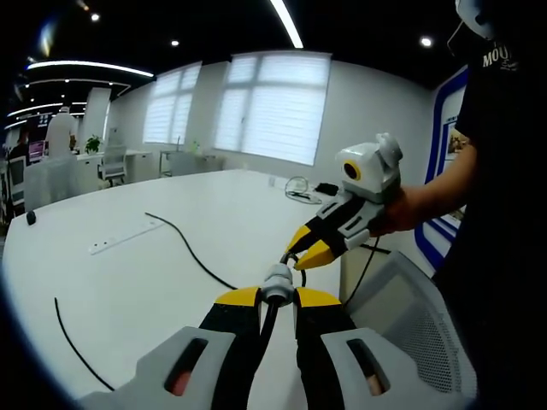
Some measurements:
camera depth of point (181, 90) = 294 centimetres
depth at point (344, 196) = 25 centimetres
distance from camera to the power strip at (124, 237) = 39 centimetres
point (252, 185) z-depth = 139 centimetres
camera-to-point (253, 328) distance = 7 centimetres
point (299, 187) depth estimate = 162 centimetres
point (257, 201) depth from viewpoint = 101 centimetres
